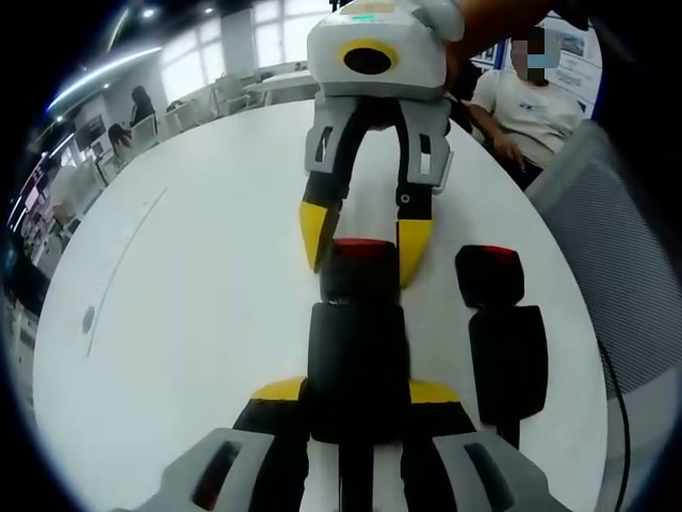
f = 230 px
- How far is point 279,147 from where the picture was taken?
- ~304 millimetres.
- How far is point 324,209 from where the picture was taken?
- ~150 millimetres.
- How far is point 242,378 from where the picture was taken?
- ~123 millimetres.
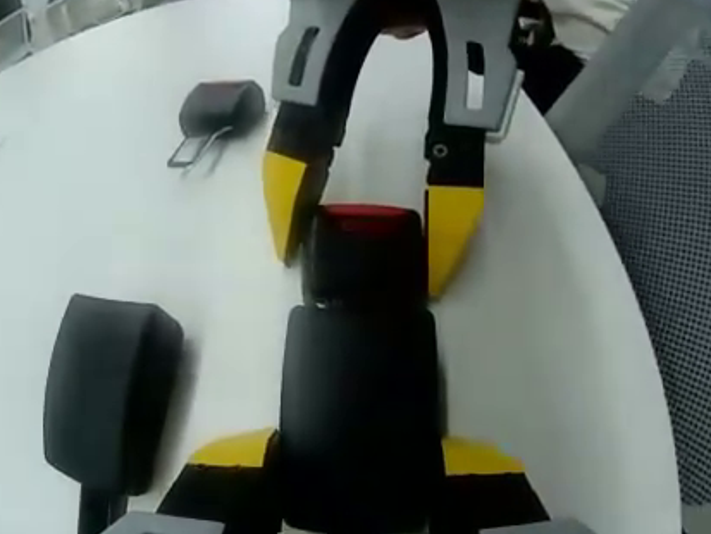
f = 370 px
- How far is point 274,197 from where the picture was taken?
- ~157 millimetres.
- How far is point 510,6 from where the picture was taken?
- ~107 millimetres.
- How far is point 358,288 from where the picture was taken?
- ~139 millimetres.
